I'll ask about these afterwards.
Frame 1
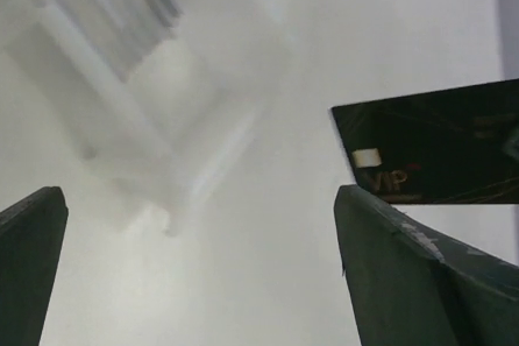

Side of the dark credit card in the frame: right.
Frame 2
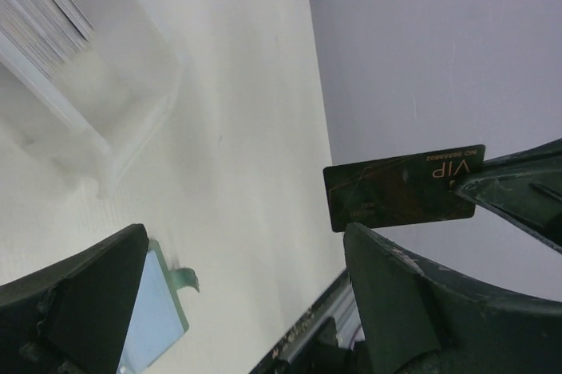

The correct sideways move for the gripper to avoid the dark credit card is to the left.
